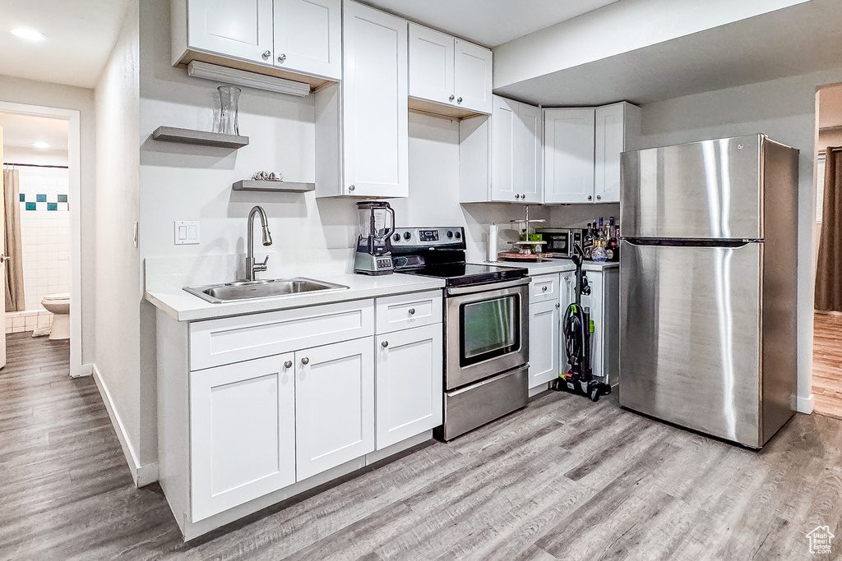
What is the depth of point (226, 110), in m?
2.383
